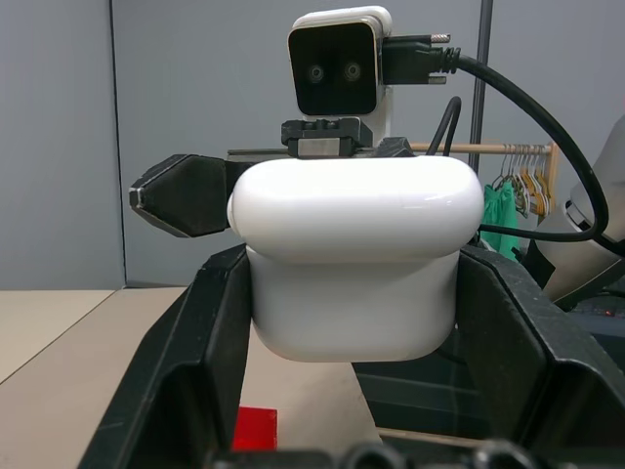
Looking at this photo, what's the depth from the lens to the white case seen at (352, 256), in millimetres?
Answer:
79 mm
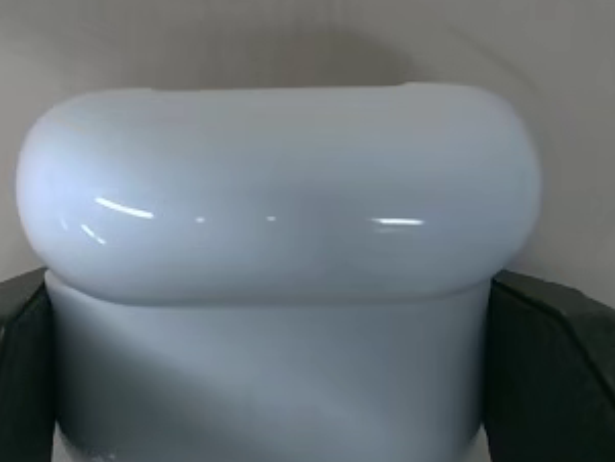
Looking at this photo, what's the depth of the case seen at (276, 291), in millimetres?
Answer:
80 mm
